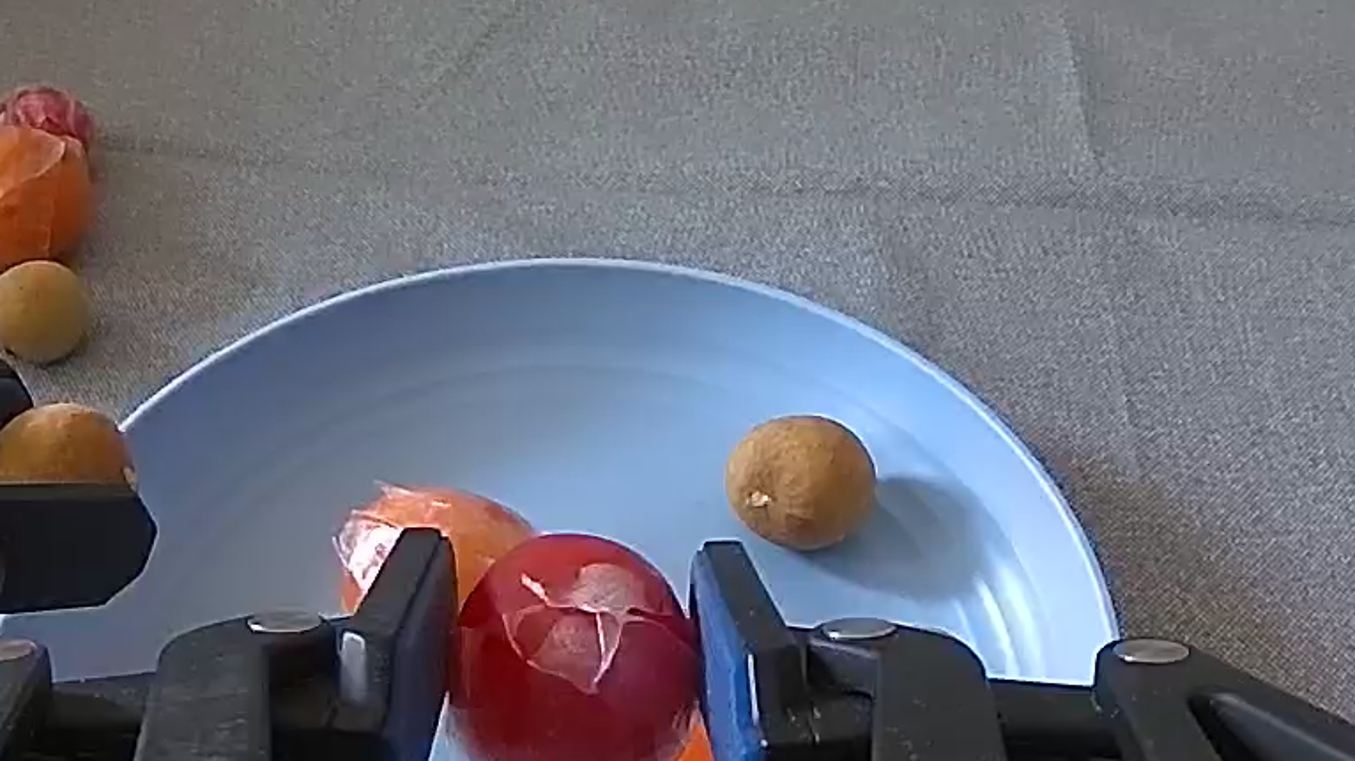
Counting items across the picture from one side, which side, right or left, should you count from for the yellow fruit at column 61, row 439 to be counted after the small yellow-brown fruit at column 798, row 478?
right
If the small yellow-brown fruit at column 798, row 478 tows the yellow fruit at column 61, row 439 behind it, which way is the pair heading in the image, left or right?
right
